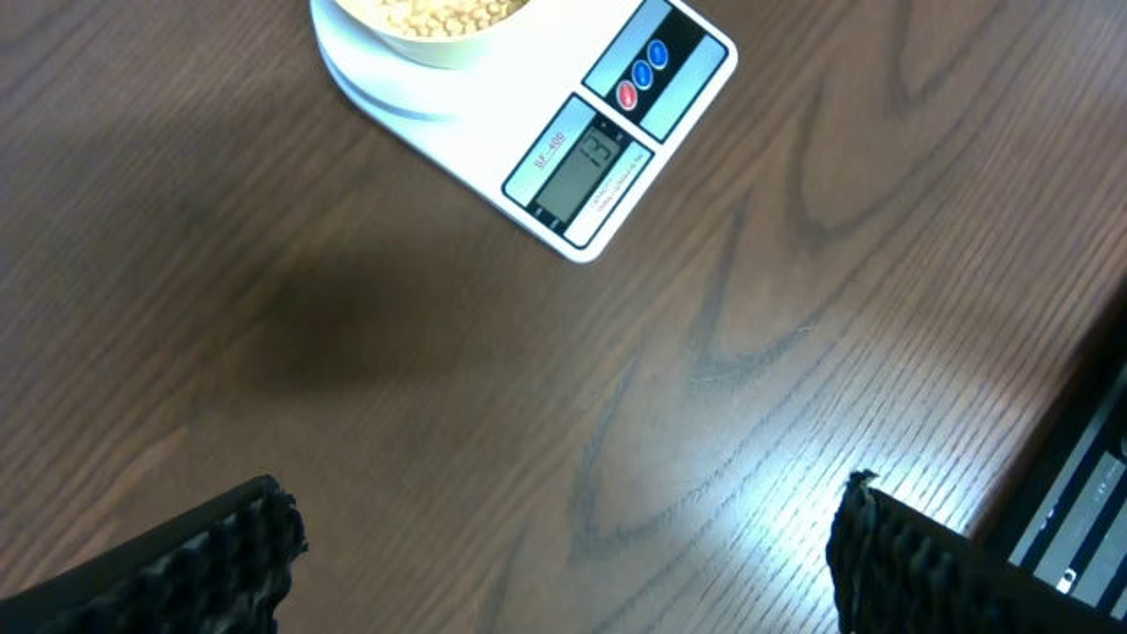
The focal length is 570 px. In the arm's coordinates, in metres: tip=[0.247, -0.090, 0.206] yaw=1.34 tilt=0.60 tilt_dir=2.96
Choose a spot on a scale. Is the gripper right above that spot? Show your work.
Scale: pixel (557, 124)
Spot straight below the gripper: (579, 435)
Gap right in the image: about -0.012 m
Gap up in the image: about 0.164 m
Image right, in the arm's axes = (cos(yaw), sin(yaw)) = (cos(1.34), sin(1.34)) = (0.229, 0.973)
Image up, in the arm's axes = (-sin(yaw), cos(yaw)) = (-0.973, 0.229)
Move = gap right * image right + gap up * image up = -0.012 * (0.229, 0.973) + 0.164 * (-0.973, 0.229) = (-0.162, 0.026) m
Target = tip + move = (0.247, -0.090) + (-0.162, 0.026) = (0.085, -0.064) m
Length of the move = sqrt((-0.162)^2 + 0.026^2) = 0.164 m
Lined up (within 0.02 m)? 0.164 >= 0.02, so no
